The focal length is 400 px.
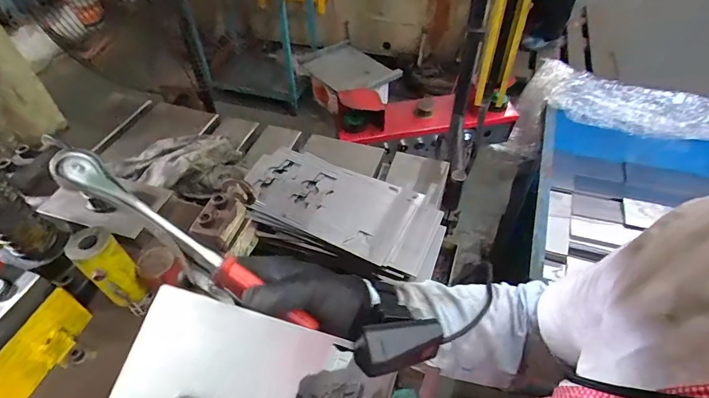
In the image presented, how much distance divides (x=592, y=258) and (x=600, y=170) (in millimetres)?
393

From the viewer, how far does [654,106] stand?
1453 millimetres

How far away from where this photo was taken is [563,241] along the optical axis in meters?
1.392

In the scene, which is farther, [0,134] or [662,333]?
[0,134]

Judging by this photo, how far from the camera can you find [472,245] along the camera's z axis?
1878mm

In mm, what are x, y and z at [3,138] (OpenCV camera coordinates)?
(-669, -116, 769)

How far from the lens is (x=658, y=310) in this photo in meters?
0.225

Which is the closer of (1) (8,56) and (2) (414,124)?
(1) (8,56)

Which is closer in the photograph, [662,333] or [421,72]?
[662,333]

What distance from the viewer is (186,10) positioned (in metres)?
1.364

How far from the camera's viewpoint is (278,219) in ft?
1.991

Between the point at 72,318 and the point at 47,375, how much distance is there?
0.057m

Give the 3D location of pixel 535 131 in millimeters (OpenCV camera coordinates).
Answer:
(665, -250, 1486)

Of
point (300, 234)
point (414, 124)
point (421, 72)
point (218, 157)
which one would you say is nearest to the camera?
point (300, 234)

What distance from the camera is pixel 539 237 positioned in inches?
44.36

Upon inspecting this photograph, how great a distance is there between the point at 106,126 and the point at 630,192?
1.713 meters

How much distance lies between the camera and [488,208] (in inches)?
81.54

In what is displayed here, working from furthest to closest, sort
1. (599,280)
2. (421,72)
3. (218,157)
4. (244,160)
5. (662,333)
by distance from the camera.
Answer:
(421,72) → (244,160) → (218,157) → (599,280) → (662,333)

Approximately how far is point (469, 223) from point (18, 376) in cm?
185.9

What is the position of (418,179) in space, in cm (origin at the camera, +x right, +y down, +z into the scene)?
(11.5, -3.6, 72.4)

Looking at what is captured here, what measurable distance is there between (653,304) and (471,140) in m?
1.166

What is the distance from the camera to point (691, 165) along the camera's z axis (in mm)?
1531

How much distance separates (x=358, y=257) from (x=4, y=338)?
380 mm
